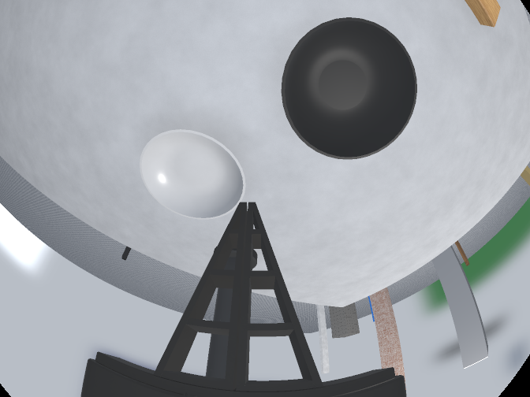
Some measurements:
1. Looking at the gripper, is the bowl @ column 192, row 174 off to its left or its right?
Left.
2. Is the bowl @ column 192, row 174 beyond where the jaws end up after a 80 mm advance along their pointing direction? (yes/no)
Yes.
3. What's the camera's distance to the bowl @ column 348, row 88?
180 mm.
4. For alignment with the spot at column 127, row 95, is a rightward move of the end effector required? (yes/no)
No.
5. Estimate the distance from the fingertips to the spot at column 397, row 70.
196 mm.
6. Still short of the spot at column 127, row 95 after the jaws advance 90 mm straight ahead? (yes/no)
Yes.
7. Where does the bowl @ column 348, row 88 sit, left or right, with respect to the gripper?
Right.
